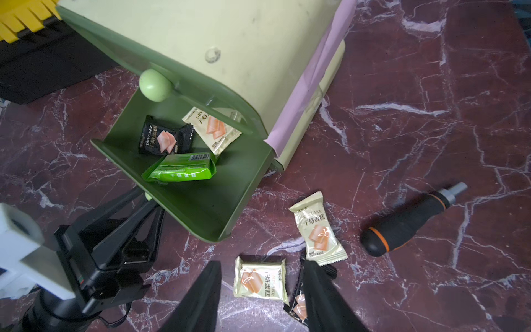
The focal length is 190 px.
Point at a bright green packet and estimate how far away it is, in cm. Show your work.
Pixel: (187, 166)
Edges: (146, 170), (215, 165)
Span in pixels = √((215 − 146)² + (170 − 165)²) = 69 px
Actual span ≈ 7.7 cm
Distance from the camera = focal length × actual span ÷ span in pixels = 190 × 7.7 ÷ 69 = 21.2 cm
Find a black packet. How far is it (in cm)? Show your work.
Pixel: (152, 129)
Edges: (141, 133), (191, 145)
Span in pixels = √((191 − 141)² + (145 − 133)²) = 51 px
Actual span ≈ 7.4 cm
Distance from the camera = focal length × actual span ÷ span in pixels = 190 × 7.4 ÷ 51 = 27.6 cm
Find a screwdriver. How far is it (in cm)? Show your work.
Pixel: (390, 234)
Edges: (364, 247), (455, 196)
Span in pixels = √((455 − 364)² + (247 − 196)²) = 104 px
Actual span ≈ 13.2 cm
Distance from the camera = focal length × actual span ÷ span in pixels = 190 × 13.2 ÷ 104 = 24.1 cm
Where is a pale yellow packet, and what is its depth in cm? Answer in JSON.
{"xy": [325, 250], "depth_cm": 25.7}
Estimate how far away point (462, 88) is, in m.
0.287
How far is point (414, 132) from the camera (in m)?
0.286
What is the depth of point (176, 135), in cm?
26.2
